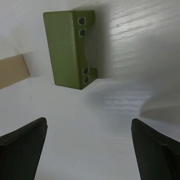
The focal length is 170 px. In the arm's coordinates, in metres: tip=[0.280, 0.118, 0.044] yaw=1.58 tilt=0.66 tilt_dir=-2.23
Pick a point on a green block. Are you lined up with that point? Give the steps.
Green block: pixel (69, 48)
Going straight down, the gripper lands at: (104, 107)
Error right in the image ≈ -0.013 m
Error up in the image ≈ 0.062 m
Image right, in the arm's axes = (cos(yaw), sin(yaw)) = (cos(1.58), sin(1.58)) = (-0.009, 1.000)
Image up, in the arm's axes = (-sin(yaw), cos(yaw)) = (-1.000, -0.009)
Move = error right × image right + error up × image up = -0.013 × (-0.009, 1.000) + 0.062 × (-1.000, -0.009) = (-0.062, -0.014) m
New position = tip + move = (0.280, 0.118) + (-0.062, -0.014) = (0.218, 0.104) m
Length of the move = √((-0.062)² + (-0.014)²) = 0.064 m
Lined up (within 0.02 m)? 0.064 ≥ 0.02, so no
